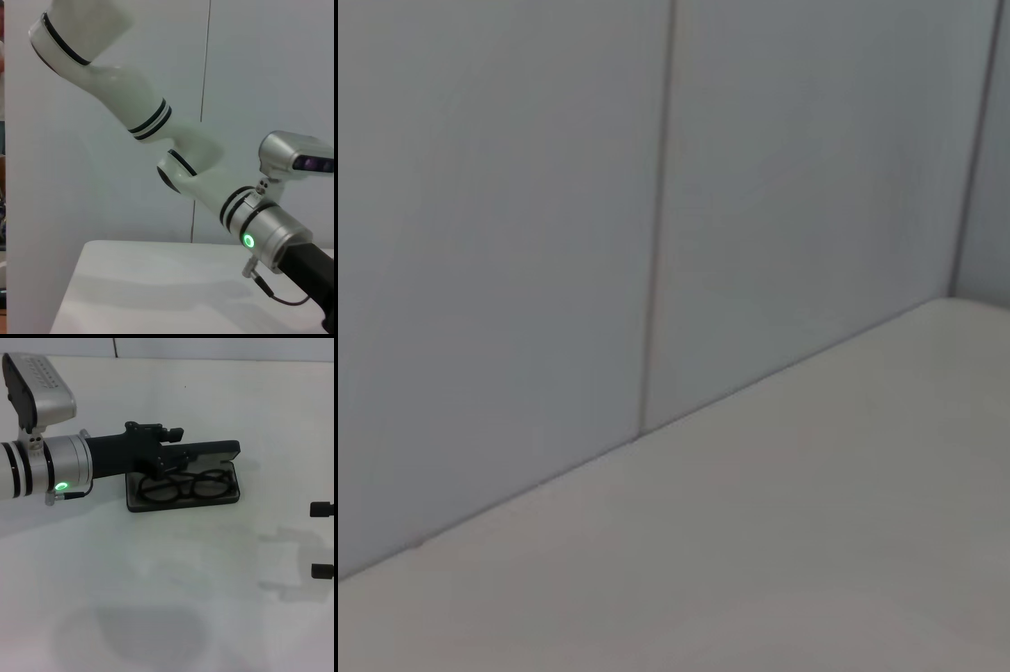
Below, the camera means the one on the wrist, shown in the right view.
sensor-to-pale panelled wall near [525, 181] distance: 0.442 m
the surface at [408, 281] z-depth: 0.408 m
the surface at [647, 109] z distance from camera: 0.494 m
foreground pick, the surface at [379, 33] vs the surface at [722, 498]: the surface at [379, 33]
